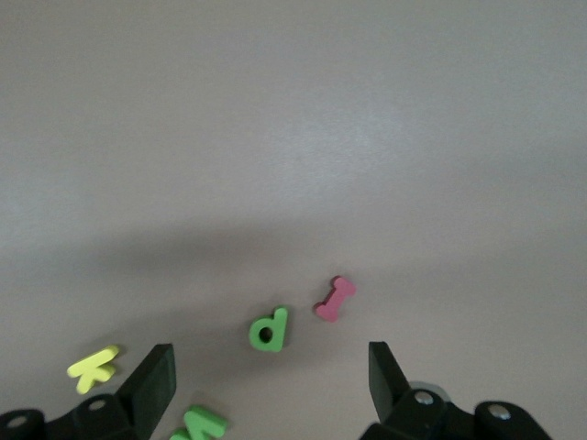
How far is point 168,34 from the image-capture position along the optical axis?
234mm

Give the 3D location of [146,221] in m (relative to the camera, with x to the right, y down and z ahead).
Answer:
(-0.103, 0.000, 0.245)

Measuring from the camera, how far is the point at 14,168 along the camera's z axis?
236mm

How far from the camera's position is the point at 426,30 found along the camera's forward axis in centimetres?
24.3

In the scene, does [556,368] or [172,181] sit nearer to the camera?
[172,181]

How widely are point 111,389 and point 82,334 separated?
4.5 cm

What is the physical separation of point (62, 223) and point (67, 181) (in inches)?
1.15

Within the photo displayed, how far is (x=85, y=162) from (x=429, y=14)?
0.841 feet

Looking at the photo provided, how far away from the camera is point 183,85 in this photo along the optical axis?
0.237m

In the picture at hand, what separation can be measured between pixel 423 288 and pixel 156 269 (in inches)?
7.58

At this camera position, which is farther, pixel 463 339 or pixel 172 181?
pixel 463 339

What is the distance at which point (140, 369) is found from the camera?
12.6 centimetres

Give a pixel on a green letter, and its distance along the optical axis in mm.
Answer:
(204, 426), 253 mm

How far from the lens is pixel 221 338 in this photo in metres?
0.255

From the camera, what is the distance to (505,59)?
0.249m

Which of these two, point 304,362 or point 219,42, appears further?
point 304,362

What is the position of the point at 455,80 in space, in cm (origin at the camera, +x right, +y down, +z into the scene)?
(11.2, -9.9, 24.8)

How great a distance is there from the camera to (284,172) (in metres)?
0.247
